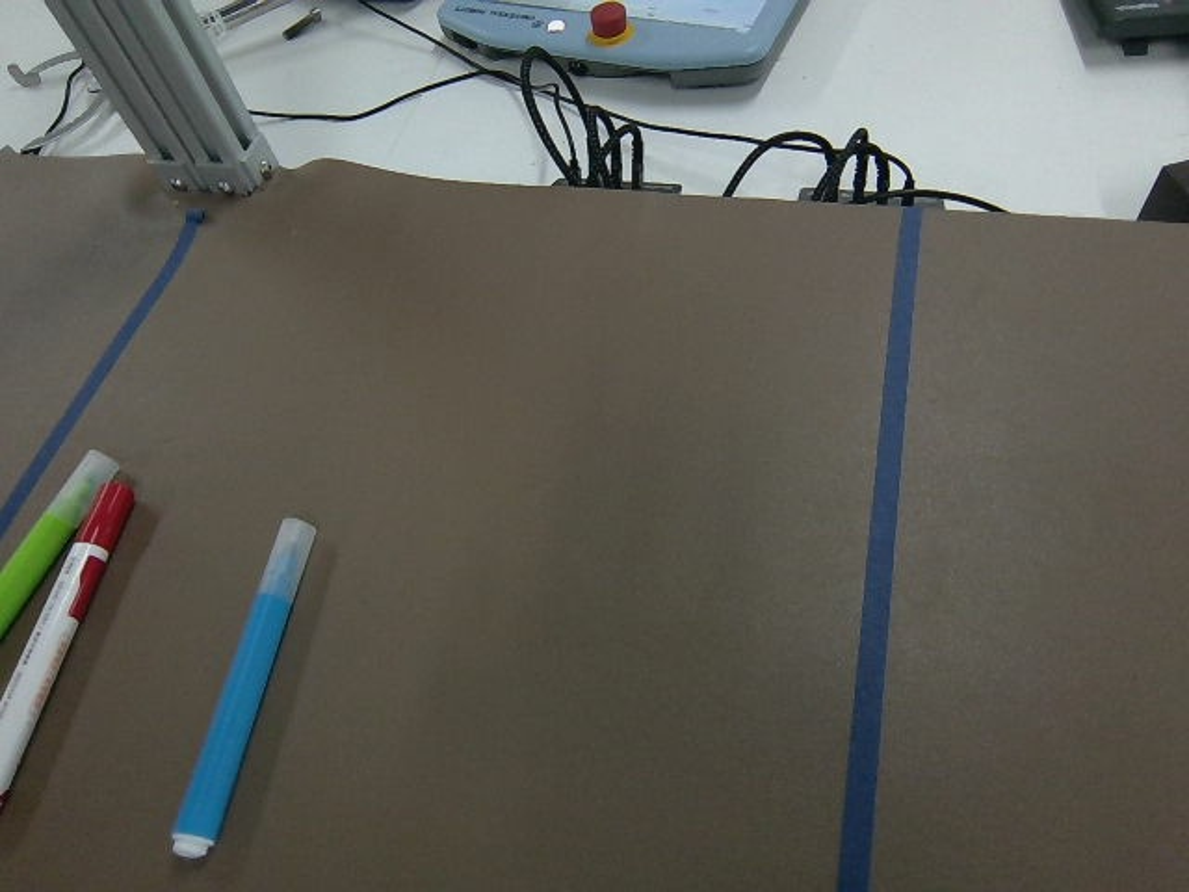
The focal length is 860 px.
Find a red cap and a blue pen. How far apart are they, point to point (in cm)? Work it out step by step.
Red cap: at (104, 521), depth ≈ 39.0 cm
Blue pen: at (212, 785), depth ≈ 31.7 cm
Gap across the image ≈ 12.2 cm
Depth gap = 39.0 − 31.7 = 7.3 cm
Straight-line distance = √(gap across the image² + depth gap²) = √(12.2² + 7.3²) = 14.2 cm
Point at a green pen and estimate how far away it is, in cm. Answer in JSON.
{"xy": [34, 556], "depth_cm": 38.3}
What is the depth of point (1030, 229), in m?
0.426
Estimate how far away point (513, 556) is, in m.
0.364
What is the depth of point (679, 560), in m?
0.352
